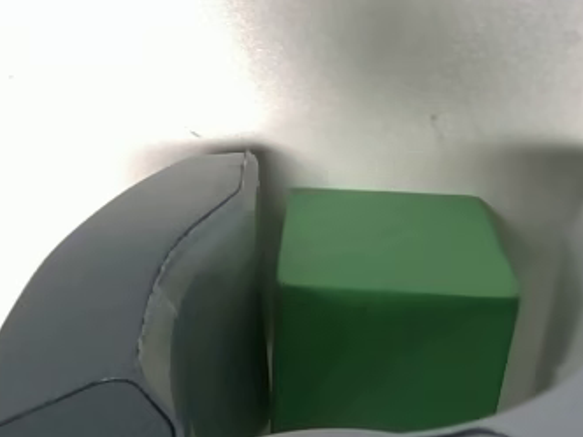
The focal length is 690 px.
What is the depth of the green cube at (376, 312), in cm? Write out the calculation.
Real size ≈ 3.8 cm
Endpoints: (276, 308), (517, 319)
Size in the image = √((517 − 276)² + (319 − 308)²) = 241 px
Distance from the camera = focal length × real size ÷ size in the image = 690 × 3.8 ÷ 241 = 10.9 cm
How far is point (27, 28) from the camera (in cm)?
13.7
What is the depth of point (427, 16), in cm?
12.7
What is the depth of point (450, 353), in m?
0.112
